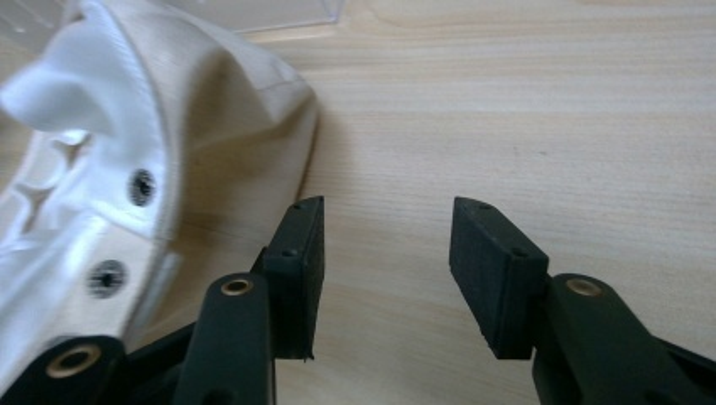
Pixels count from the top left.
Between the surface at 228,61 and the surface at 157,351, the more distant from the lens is the surface at 228,61.
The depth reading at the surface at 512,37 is 16.0 centimetres.
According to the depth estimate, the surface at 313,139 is 18.0 centimetres from the camera.
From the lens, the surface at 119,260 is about 9.5 centimetres away.
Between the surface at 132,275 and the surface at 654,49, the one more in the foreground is the surface at 132,275.
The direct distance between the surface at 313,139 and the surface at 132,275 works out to 10.7 centimetres.
